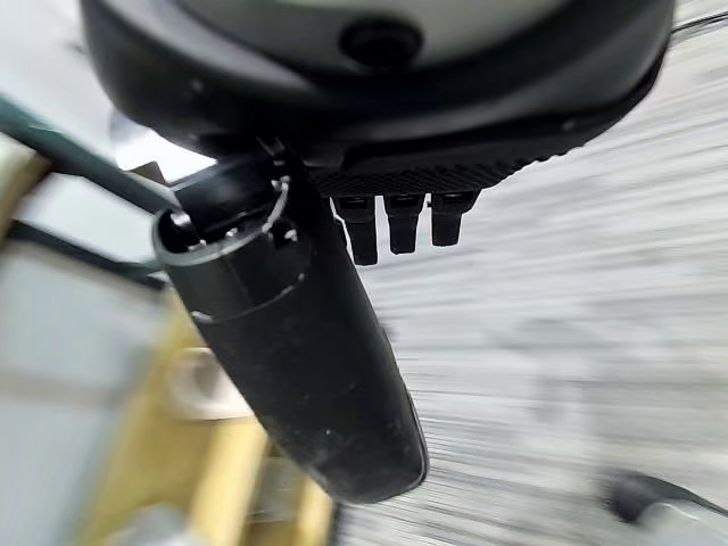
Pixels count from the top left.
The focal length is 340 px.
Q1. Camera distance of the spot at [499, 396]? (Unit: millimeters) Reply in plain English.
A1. Maybe 609 mm.

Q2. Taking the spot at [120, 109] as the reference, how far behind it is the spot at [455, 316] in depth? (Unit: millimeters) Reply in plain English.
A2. Around 674 mm, I think.

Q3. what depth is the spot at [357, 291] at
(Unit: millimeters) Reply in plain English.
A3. About 76 mm from the camera.

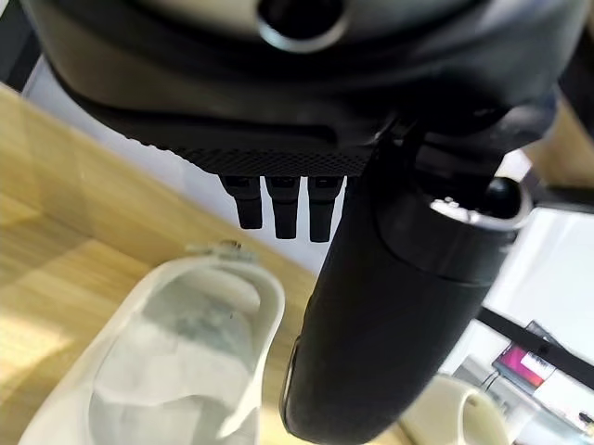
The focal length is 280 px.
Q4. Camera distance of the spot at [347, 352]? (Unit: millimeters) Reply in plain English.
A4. Maybe 84 mm.

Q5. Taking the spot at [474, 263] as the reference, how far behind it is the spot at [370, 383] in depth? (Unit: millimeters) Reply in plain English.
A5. Around 21 mm, I think.

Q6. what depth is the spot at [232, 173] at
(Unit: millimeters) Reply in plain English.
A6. About 87 mm from the camera.

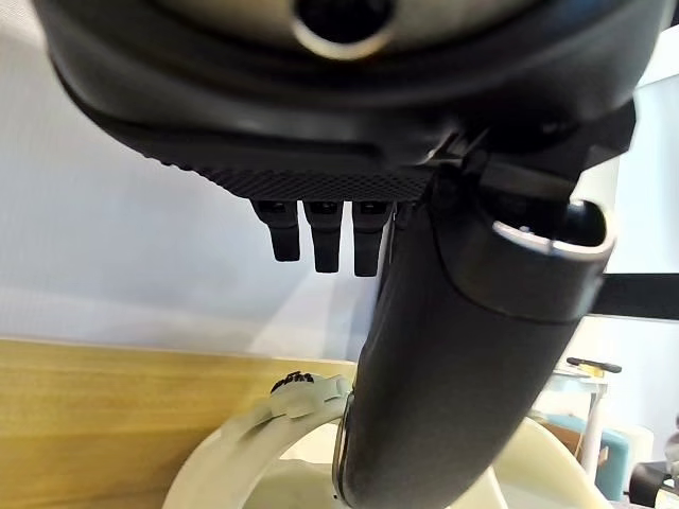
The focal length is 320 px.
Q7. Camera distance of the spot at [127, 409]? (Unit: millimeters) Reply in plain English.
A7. Maybe 181 mm.

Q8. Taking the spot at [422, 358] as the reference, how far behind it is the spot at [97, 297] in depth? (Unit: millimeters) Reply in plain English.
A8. Around 138 mm, I think.

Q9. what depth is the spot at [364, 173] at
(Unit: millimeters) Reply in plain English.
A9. About 68 mm from the camera.

